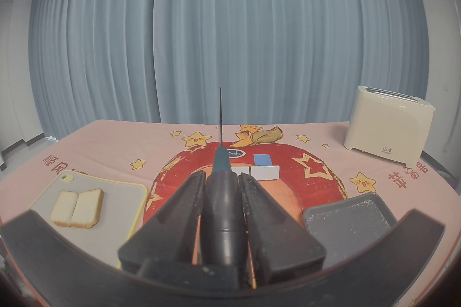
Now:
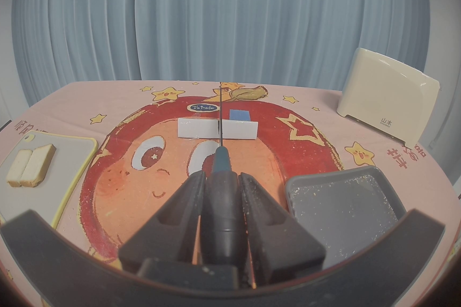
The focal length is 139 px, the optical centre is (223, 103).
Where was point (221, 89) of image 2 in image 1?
[242, 132]
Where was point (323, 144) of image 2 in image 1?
[331, 178]
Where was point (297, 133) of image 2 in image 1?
[310, 171]
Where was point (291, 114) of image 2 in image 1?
[304, 154]
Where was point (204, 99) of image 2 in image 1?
[230, 145]
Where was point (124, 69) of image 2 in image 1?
[143, 107]
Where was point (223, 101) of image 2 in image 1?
[246, 145]
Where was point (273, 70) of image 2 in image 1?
[283, 103]
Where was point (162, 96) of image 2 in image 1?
[192, 142]
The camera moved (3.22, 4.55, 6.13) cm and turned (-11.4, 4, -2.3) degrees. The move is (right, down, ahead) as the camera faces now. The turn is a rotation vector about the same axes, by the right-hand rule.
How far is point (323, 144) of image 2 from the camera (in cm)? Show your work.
In image 1: (331, 178)
Lens distortion: too large to triangulate
Depth ~ 19.2 cm
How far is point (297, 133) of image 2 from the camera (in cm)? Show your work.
In image 1: (310, 171)
Lens distortion: too large to triangulate
Depth ~ 21.4 cm
